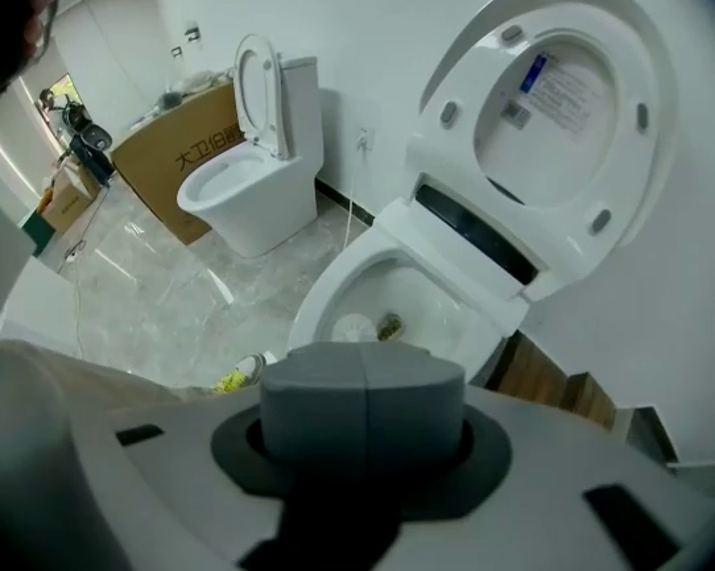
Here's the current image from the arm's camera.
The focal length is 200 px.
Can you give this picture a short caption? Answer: Two open white toilets indoors
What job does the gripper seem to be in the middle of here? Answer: It seems to be reaching into the nearer toilet, perhaps to clean it or remove the small brownish thing inside.
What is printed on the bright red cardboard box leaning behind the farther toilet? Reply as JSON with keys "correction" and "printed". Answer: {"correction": "the cardboard box is brown, not bright red", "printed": "large dark Chinese characters"}
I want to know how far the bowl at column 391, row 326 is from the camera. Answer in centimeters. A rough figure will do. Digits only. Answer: 62
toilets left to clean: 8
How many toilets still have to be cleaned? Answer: 8 toilets
